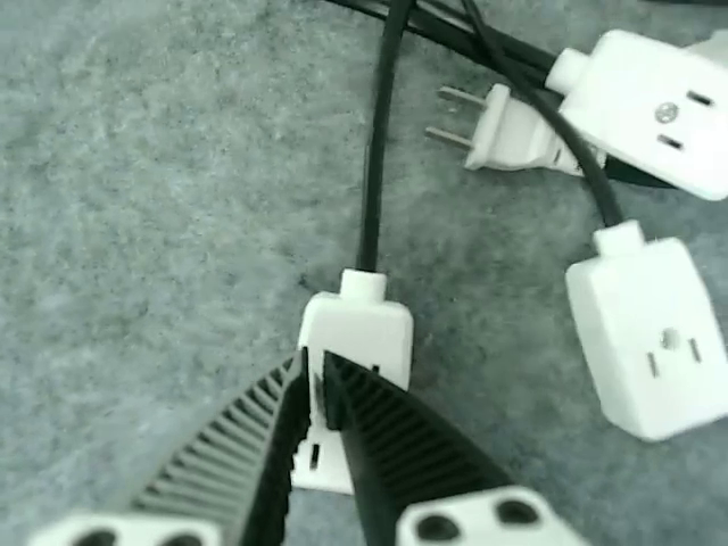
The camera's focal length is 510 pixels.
<question>I need to know: is the white socket at pixel 370,324 over 7.8 cm from the camera? Format: JSON</question>
<answer>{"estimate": true}</answer>
<question>Measure how far the loose two-prong plug at pixel 501,127 and the white socket at pixel 370,324 are from each other. I need it in cm. Format: JSON</question>
<answer>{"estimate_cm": 7.1}</answer>
<question>What's the camera's distance to the loose two-prong plug at pixel 501,127? I need it in cm. Format: JSON</question>
<answer>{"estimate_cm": 15.0}</answer>
<question>I'd like to know which is nearer the camera: pixel 399,498 or pixel 337,108. Format: JSON</question>
<answer>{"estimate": "pixel 399,498"}</answer>
<question>Camera distance of pixel 651,94? I need it in cm. Format: JSON</question>
<answer>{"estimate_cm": 13.9}</answer>
<question>Check whether pixel 405,451 lies at a greater depth than pixel 69,367. Format: JSON</question>
<answer>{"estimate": false}</answer>
